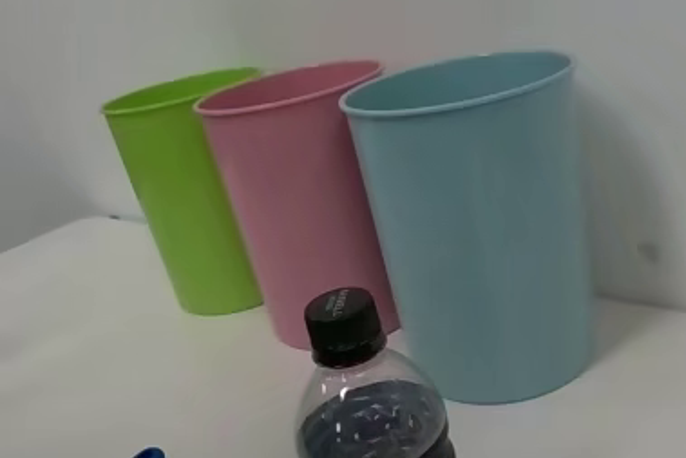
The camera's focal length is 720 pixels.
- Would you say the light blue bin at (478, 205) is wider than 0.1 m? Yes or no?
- Yes.
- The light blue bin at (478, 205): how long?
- close to 27.1 cm
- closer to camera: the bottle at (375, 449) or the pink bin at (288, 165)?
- The bottle.
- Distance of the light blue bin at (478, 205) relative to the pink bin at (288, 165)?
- I'd say 18.6 cm.
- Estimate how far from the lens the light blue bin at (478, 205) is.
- Depth: 45.5 cm.
